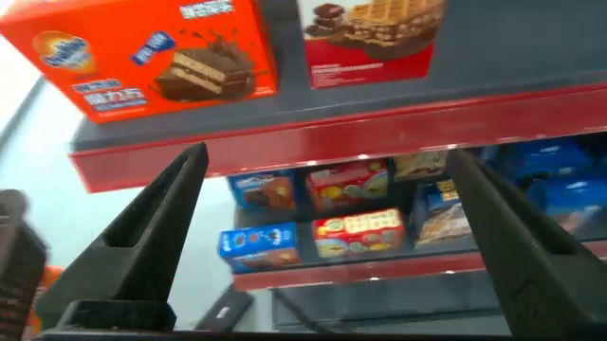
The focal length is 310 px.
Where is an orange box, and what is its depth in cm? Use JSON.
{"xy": [162, 57], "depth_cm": 22.1}
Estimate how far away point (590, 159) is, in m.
0.496
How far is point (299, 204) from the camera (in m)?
0.631
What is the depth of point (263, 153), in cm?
25.4
